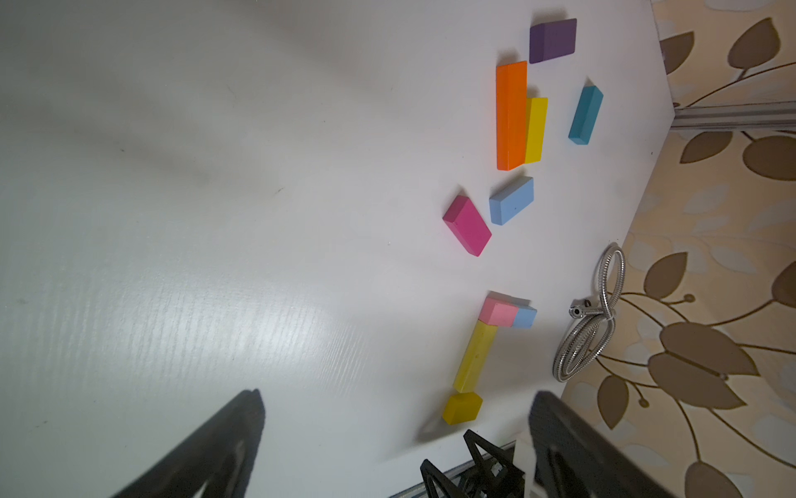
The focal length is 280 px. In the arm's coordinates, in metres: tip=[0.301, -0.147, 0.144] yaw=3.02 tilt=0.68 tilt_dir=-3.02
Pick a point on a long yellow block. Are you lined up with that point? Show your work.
Long yellow block: pixel (475, 357)
Going straight down, the gripper lands at: (282, 277)
Error right in the image ~ 0.208 m
Error up in the image ~ -0.152 m
Image right, in the arm's axes = (cos(yaw), sin(yaw)) = (cos(3.02), sin(3.02)) = (-0.993, 0.121)
Image up, in the arm's axes = (-sin(yaw), cos(yaw)) = (-0.121, -0.993)
Move = error right * image right + error up * image up = 0.208 * (-0.993, 0.121) + (-0.152) * (-0.121, -0.993) = (-0.188, 0.176) m
Target = tip + move = (0.301, -0.147) + (-0.188, 0.176) = (0.113, 0.029) m
Length of the move = sqrt((-0.188)**2 + 0.176**2) = 0.258 m
Lined up (within 0.02 m)? 0.258 >= 0.02, so no
